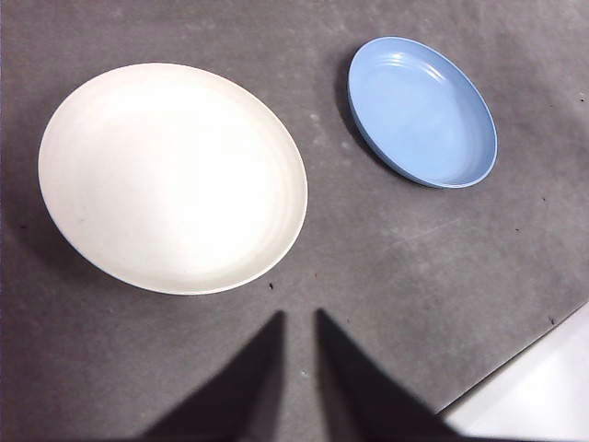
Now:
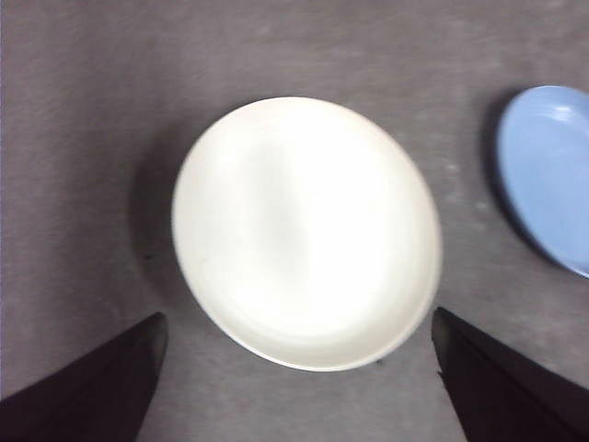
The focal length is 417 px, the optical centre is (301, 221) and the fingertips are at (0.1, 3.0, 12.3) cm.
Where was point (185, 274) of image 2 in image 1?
[63, 234]
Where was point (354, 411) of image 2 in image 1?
[254, 331]
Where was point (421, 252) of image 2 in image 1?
[293, 185]
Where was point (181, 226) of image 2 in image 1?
[50, 191]
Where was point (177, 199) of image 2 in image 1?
[41, 168]
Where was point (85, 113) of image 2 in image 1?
out of view
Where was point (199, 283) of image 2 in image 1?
[79, 240]
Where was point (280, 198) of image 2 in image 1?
[150, 156]
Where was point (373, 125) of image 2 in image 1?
[230, 83]
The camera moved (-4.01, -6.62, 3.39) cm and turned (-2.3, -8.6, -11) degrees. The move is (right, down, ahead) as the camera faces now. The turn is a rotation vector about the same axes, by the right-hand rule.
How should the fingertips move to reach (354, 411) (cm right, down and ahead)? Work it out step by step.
In image 1: (254, 331)
Lens distortion: small
With the camera's turn undone = (254, 331) rotated by (2.3, 8.6, 11) degrees = (298, 308)
Disparity in y = 308 − 411 = -103 px
Pixels from centre = 308 − 221 = 87 px
Depth = (focal length × move down − pixels from centre × move ahead) / disparity = (417 × (-6.62) − 87 × 3.39) / (-103) = (-2760.54 − 294.93) / (-103) = -3055.47 / (-103) = 29.7 cm
Right of the camera = (x − centre x) × depth / focal length = (354 − 301) × 29.7 / 417 = 3.8 cm
Down from the camera = (y − centre y) × depth / focal length = (411 − 221) × 29.7 / 417 = 13.5 cm
From the fingertips = (right, down, depth) − fingertips = (3.8, 13.5, 29.7) − (0.1, 3.0, 12.3) = (3.7, 10.5, 17.4) cm
Would closing now pinch that exact spot? no
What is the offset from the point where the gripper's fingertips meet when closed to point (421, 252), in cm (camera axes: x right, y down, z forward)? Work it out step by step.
In image 1: (293, 185)
Lens distortion: small
With the camera's turn undone = (293, 185) rotated by (2.3, 8.6, 11) degrees = (364, 173)
Disparity in y = 173 − 252 = -79 px
Pixels from centre = 173 − 221 = -48 px
Depth = (focal length × move down − pixels from centre × move ahead) / disparity = (417 × (-6.62) − (-48) × 3.39) / (-79) = (-2760.54 − (-162.72)) / (-79) = -2597.82 / (-79) = 32.9 cm
Right of the camera = (x − centre x) × depth / focal length = (421 − 301) × 32.9 / 417 = 9.5 cm
Down from the camera = (y − centre y) × depth / focal length = (252 − 221) × 32.9 / 417 = 2.4 cm
From the fingertips = (right, down, depth) − fingertips = (9.5, 2.4, 32.9) − (0.1, 3.0, 12.3) = (9.4, -0.6, 20.6) cm
Would closing now pinch that exact spot? no
